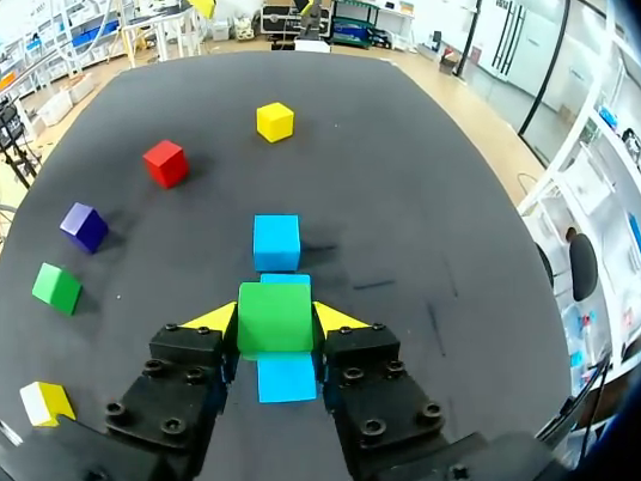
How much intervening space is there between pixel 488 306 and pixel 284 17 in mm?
3770

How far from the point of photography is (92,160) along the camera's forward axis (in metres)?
0.204

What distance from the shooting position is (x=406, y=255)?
0.207 m

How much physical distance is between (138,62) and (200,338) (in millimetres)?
3942

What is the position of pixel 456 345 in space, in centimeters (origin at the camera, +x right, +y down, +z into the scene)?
(11.1, 8.6, 17.0)

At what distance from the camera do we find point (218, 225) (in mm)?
193

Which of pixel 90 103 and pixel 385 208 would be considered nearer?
pixel 385 208

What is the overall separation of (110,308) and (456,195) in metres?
0.352

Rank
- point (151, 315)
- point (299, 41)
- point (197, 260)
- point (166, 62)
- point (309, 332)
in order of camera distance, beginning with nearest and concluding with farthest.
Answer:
point (309, 332) → point (151, 315) → point (197, 260) → point (166, 62) → point (299, 41)

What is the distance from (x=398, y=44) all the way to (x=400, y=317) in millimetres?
4775

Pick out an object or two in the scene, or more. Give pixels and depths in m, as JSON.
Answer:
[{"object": "small green plastic cube", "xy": [274, 314], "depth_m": 0.094}]

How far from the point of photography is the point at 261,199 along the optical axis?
0.701ft

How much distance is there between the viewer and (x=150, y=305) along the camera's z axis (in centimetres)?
14.8

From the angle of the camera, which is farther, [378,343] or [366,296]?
[366,296]

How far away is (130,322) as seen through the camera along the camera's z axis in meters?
0.137

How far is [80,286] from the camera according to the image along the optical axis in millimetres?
135

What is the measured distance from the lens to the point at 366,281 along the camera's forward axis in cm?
18.9

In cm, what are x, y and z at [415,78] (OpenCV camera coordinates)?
(128.6, -197.2, 255.0)
